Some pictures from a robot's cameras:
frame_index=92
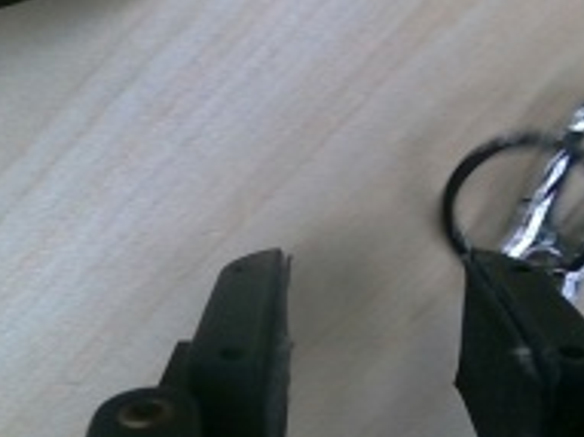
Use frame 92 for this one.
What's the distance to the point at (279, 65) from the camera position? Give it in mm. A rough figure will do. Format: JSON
{"value_mm": 125}
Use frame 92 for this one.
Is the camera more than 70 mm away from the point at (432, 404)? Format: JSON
{"value": true}
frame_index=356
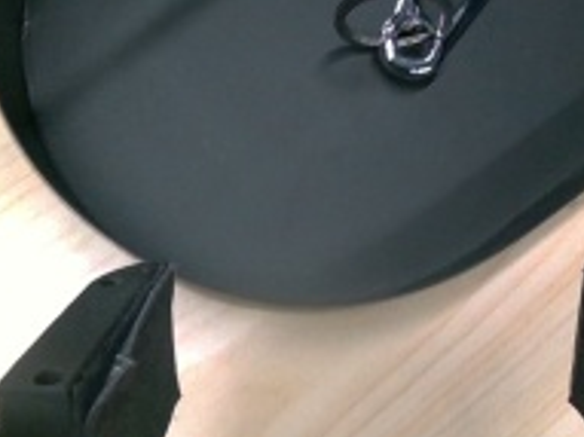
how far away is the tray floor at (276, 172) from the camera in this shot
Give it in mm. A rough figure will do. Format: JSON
{"value_mm": 181}
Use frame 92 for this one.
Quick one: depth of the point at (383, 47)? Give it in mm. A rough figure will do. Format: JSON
{"value_mm": 126}
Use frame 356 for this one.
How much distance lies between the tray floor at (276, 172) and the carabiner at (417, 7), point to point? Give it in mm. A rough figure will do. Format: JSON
{"value_mm": 63}
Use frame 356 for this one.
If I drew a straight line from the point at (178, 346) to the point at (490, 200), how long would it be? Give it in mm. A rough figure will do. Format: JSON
{"value_mm": 93}
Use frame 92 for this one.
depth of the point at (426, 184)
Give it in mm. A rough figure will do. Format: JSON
{"value_mm": 126}
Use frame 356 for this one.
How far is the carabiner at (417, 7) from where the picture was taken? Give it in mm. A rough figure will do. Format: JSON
{"value_mm": 192}
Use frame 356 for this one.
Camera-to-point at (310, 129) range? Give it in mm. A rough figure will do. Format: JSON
{"value_mm": 184}
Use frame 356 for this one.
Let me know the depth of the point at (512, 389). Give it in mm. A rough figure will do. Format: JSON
{"value_mm": 173}
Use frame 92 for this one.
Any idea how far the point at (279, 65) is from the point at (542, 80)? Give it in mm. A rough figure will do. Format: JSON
{"value_mm": 51}
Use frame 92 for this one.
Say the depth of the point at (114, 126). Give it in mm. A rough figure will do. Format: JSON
{"value_mm": 122}
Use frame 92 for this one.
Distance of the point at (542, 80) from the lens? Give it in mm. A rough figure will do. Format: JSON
{"value_mm": 129}
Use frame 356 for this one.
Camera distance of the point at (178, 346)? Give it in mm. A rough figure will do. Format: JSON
{"value_mm": 170}
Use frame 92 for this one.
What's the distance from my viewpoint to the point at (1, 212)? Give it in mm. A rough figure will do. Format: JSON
{"value_mm": 120}
